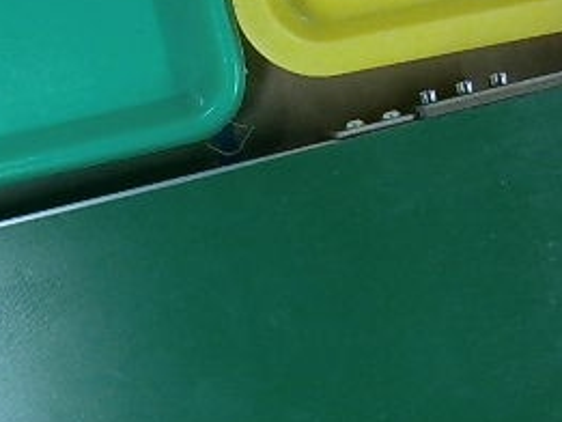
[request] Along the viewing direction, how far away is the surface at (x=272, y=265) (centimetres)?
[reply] About 39.7 centimetres from the camera.
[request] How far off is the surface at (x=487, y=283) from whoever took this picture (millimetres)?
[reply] It's roughly 400 millimetres from the lens.
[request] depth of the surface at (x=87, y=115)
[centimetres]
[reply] I'd say 45.7 centimetres.
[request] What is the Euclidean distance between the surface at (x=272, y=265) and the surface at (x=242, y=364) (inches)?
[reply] They're about 1.7 inches apart.
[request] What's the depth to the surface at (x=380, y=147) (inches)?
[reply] Close to 15.5 inches.
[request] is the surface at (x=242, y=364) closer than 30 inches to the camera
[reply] Yes
